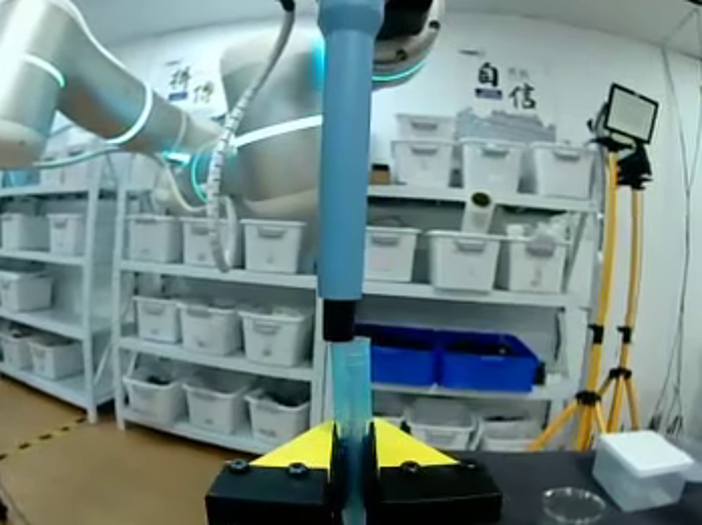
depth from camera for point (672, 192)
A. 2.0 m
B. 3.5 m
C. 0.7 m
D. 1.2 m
A. 2.0 m
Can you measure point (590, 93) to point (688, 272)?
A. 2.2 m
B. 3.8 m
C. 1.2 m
C. 1.2 m
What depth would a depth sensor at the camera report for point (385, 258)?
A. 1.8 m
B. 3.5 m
A. 1.8 m
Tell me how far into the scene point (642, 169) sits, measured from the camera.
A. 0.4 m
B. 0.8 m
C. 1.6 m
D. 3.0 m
C. 1.6 m
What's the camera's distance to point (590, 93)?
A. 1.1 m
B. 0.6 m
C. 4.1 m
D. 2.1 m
D. 2.1 m
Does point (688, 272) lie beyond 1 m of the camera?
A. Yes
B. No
A. Yes
